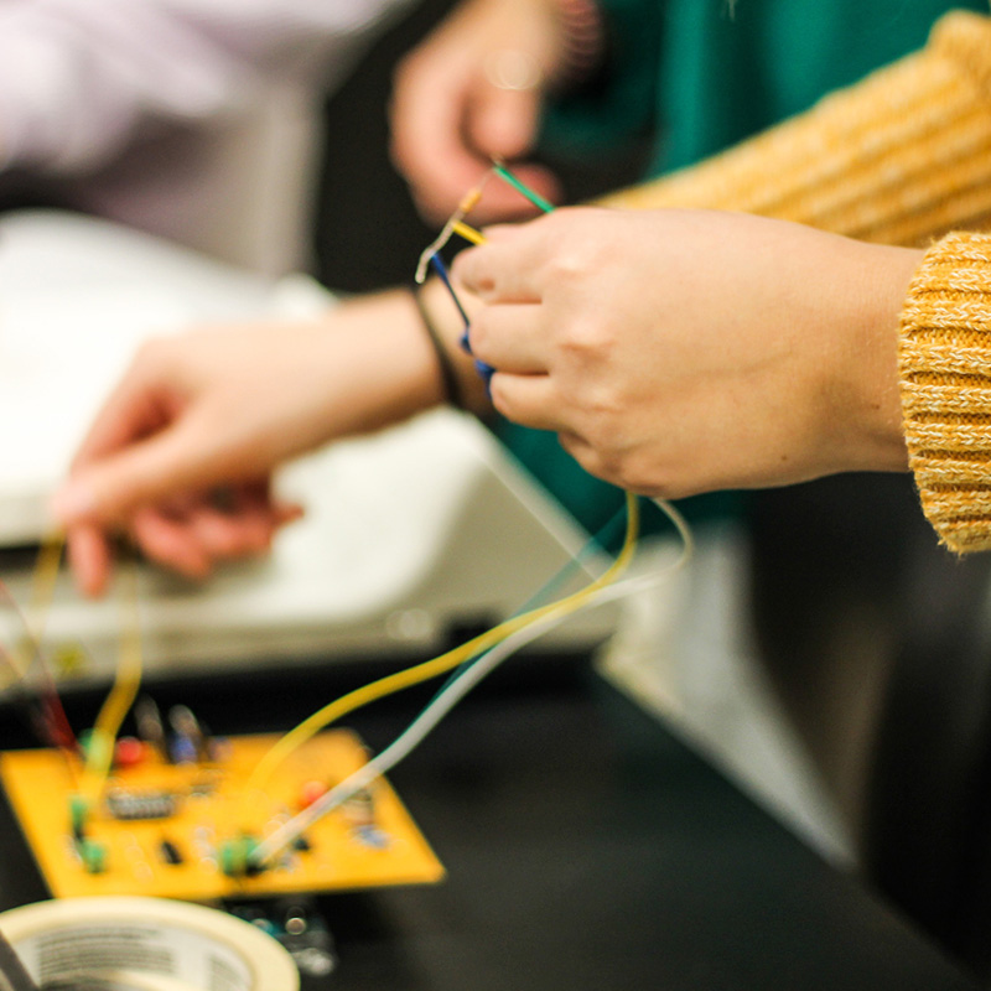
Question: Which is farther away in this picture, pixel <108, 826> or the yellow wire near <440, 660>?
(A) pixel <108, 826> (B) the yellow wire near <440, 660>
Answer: (B)

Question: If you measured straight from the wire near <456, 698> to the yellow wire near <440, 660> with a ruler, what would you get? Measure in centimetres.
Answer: 1.9 centimetres

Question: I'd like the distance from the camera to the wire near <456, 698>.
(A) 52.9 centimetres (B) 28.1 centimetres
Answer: (A)

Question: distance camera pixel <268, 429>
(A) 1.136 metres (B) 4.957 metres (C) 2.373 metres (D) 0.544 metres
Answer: (D)

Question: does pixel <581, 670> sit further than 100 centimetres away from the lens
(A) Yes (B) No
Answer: (B)

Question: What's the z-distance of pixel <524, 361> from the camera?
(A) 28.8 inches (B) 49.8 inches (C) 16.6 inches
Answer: (C)

